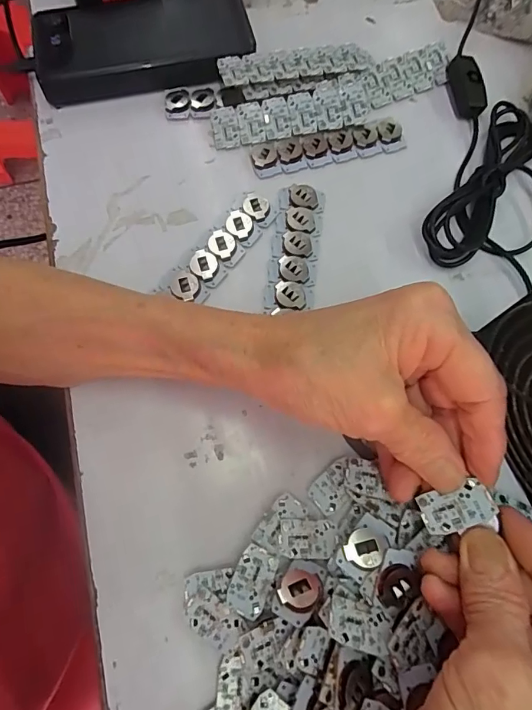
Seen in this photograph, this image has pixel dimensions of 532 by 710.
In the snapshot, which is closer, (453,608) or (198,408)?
(453,608)

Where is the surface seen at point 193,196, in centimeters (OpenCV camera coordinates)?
(-4.9, -10.6, 29.4)

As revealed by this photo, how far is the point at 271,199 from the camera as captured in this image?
0.291 meters

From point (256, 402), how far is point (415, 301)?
110mm

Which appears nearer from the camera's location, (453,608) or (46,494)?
(453,608)

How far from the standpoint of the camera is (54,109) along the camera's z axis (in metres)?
0.312

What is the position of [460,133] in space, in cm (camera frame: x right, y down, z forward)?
(13.8, -15.9, 32.6)

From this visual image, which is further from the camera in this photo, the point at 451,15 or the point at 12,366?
the point at 451,15

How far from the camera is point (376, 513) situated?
0.738ft

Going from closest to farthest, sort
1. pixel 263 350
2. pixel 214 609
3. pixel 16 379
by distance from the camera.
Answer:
pixel 263 350
pixel 214 609
pixel 16 379

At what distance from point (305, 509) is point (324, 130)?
0.247 metres

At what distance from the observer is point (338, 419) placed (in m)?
0.181

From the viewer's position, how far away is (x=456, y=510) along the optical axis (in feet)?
0.649

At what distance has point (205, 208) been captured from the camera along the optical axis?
290mm

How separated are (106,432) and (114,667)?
4.32 inches

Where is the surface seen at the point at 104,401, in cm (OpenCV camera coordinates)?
(-9.0, 2.6, 24.4)

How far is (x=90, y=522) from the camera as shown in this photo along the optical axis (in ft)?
0.746

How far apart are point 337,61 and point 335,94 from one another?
28mm

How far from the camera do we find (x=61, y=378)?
0.766ft

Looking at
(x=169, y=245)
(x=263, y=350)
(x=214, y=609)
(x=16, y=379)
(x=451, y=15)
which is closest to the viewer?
(x=263, y=350)

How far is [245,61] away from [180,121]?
60 mm

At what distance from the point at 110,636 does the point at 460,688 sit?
0.499 feet

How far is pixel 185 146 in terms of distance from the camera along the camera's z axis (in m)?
0.314
